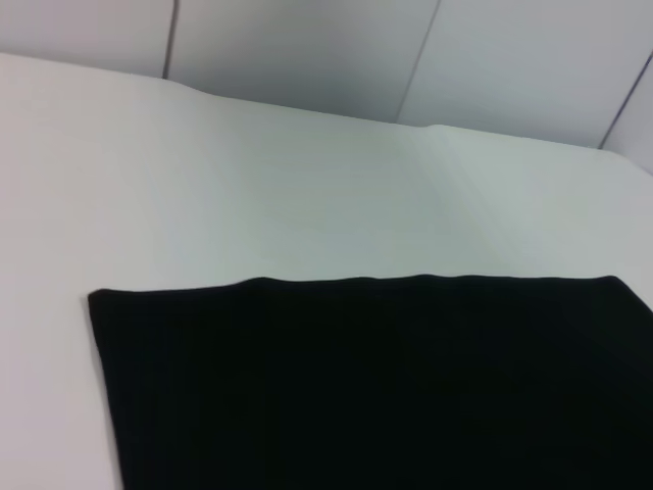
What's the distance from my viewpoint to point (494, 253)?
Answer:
63.3cm
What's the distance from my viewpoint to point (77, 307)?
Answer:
40.2cm
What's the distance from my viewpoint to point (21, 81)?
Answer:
64.3cm
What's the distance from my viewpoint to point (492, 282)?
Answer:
57.4cm
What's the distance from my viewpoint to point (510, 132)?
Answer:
100.5cm
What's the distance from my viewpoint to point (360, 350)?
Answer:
44.3cm
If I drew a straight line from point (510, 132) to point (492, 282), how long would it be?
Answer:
50.5cm
